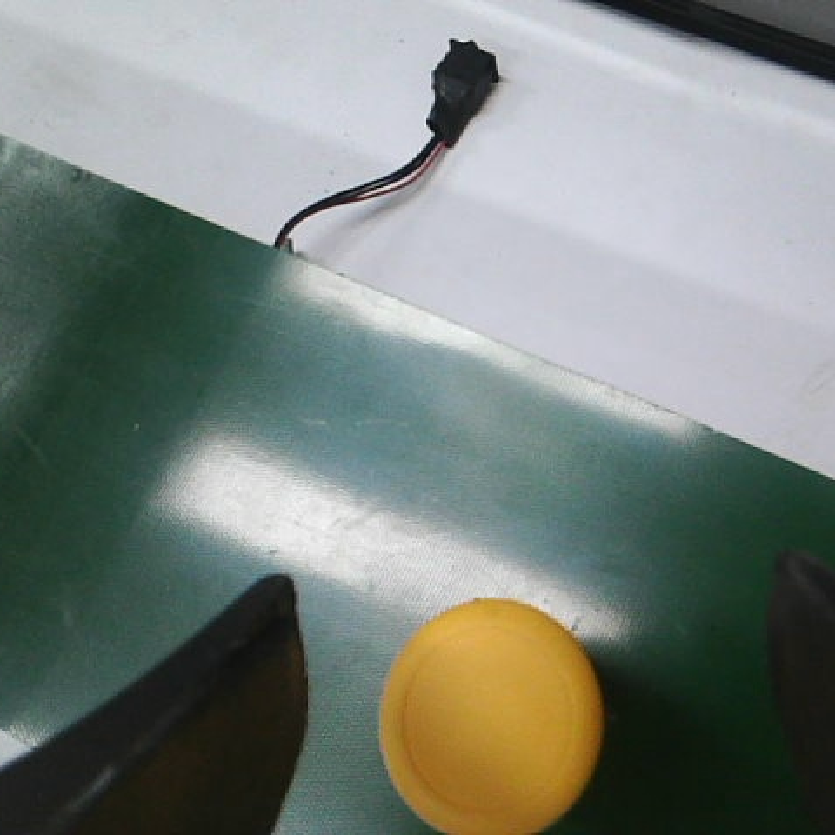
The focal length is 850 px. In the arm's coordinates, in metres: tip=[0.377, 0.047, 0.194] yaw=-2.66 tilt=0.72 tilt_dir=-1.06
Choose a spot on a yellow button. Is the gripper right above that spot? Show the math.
Yellow button: at (489, 712)
Going straight down, the gripper lands at: (550, 647)
Offset right in the picture ≈ -0.010 m
Offset up in the picture ≈ -0.011 m
Picture right, in the arm's axes = (cos(yaw), sin(yaw)) = (cos(-2.66), sin(-2.66)) = (-0.886, -0.463)
Picture up, in the arm's axes = (-sin(yaw), cos(yaw)) = (0.463, -0.886)
Move = offset right × picture right + offset up × picture up = -0.010 × (-0.886, -0.463) + (-0.011) × (0.463, -0.886) = (0.004, 0.014) m
Target = tip + move = (0.377, 0.047) + (0.004, 0.014) = (0.381, 0.061) m
Length of the move = √(0.004² + 0.014²) = 0.015 m
Lined up (within 0.02 m)? 0.015 < 0.02, so yes
